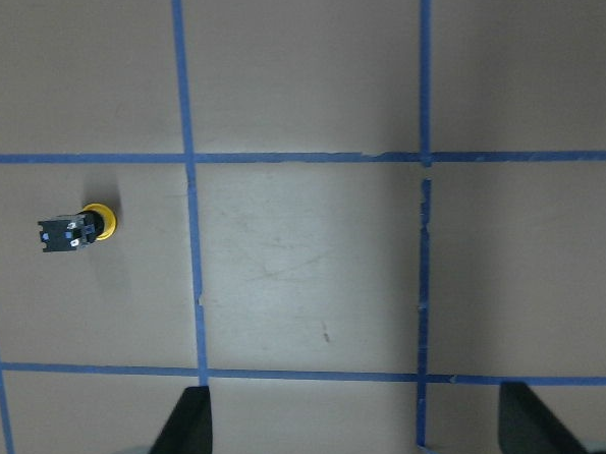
How far from the camera would you say the surface at (460, 356) is? [mm] Number only. 491
please estimate depth for the surface at (160, 302)
[mm] Number only. 509
Camera-to-surface at (143, 206) range? [mm] Number only. 486
Estimate the camera's range to the surface at (565, 422). [mm] Number only. 497
Tell me the distance from the viewpoint to the surface at (478, 294). [mm] Number only. 474
So how far is the surface at (160, 302) from the surface at (143, 206)? [mm] Number only. 106
how far away is the surface at (460, 356) from the surface at (565, 422)
[mm] Number only. 137
At what distance from the camera does the surface at (535, 389) appear? [mm] Number only. 491
